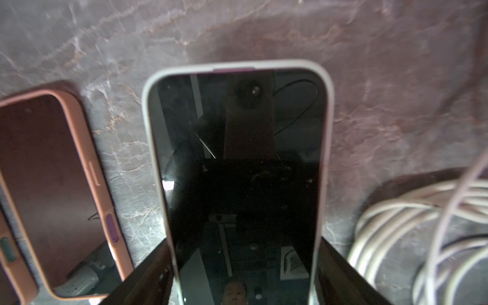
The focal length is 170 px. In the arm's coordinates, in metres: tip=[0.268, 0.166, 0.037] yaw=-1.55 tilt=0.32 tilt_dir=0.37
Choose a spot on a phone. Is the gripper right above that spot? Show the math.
Phone: at (51, 177)
Where the gripper would land: (241, 247)
Offset right in the image ~ -0.147 m
Offset up in the image ~ 0.025 m
Image right, in the arm's axes = (cos(yaw), sin(yaw)) = (cos(-1.55), sin(-1.55)) = (0.021, -1.000)
Image up, in the arm's axes = (-sin(yaw), cos(yaw)) = (1.000, 0.021)
Move = offset right * image right + offset up * image up = -0.147 * (0.021, -1.000) + 0.025 * (1.000, 0.021) = (0.022, 0.148) m
Goal = tip + move = (0.268, 0.166) + (0.022, 0.148) = (0.290, 0.314) m
Length of the move = sqrt(0.022**2 + 0.148**2) = 0.150 m
Lined up (within 0.02 m)? 0.150 >= 0.02, so no
